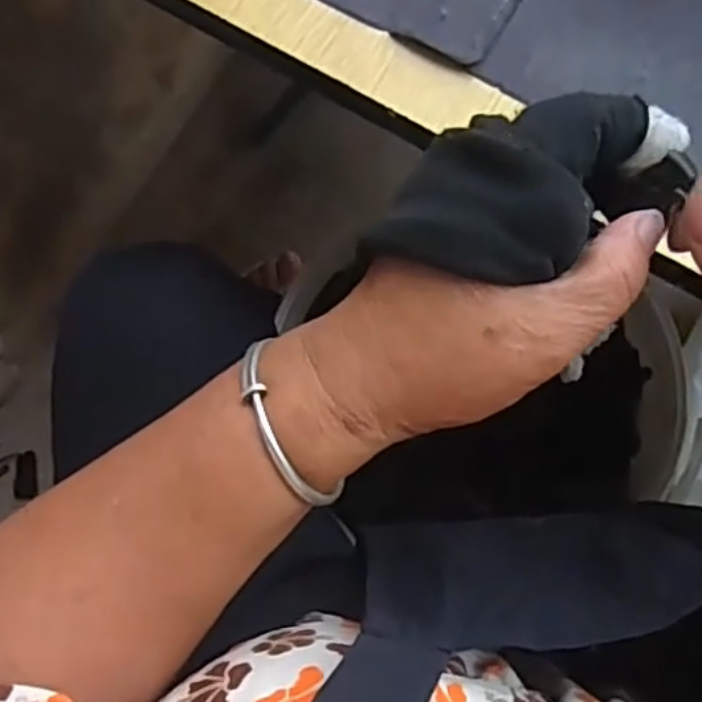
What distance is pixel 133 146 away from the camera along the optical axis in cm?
83.2

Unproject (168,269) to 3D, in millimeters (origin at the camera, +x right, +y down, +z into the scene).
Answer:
(-100, -46, 443)

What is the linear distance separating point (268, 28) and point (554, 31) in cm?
13.0

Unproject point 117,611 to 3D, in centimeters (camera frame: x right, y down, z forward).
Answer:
(-7.3, 8.2, 25.4)

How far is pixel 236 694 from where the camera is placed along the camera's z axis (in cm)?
24.6

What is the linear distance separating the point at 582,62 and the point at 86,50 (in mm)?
493

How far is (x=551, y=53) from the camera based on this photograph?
0.346m

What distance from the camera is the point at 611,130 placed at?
226 mm

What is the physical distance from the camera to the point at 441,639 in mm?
253

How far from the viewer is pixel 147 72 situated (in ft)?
2.578

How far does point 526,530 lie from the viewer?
1.041ft

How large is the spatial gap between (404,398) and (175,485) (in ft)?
0.263

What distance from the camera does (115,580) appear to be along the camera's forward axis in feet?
0.829

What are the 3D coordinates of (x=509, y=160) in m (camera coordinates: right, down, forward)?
(0.044, -0.052, 0.214)

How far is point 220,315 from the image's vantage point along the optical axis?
1.489ft

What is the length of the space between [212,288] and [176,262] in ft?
0.079
